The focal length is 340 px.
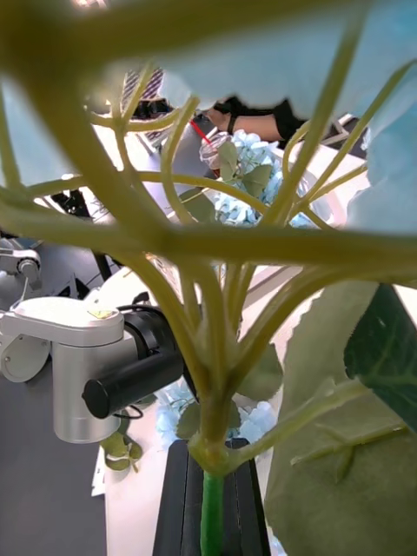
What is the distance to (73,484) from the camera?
5.170 ft

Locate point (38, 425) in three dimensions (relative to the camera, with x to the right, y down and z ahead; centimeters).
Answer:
(-97.7, 86.3, 199.8)

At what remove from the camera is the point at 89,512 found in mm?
1432

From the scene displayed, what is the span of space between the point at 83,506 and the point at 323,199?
5.224 ft

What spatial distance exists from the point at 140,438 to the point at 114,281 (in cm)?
52.1

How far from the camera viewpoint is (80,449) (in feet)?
5.561

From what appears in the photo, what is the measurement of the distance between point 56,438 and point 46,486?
248 millimetres

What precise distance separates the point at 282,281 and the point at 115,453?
410mm

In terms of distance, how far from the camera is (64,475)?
5.359ft

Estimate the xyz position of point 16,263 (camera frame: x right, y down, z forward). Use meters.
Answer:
(-1.230, -0.102, 2.220)

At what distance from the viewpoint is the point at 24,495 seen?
5.526 feet

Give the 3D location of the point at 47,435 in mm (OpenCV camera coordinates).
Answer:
(-879, 878, 1898)

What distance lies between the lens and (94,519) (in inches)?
54.98

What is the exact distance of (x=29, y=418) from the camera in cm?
209.0

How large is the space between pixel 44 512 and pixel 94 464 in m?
0.302

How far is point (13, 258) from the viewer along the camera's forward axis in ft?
7.292

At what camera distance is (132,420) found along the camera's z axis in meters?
0.594

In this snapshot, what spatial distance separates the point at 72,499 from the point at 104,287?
113.9 cm
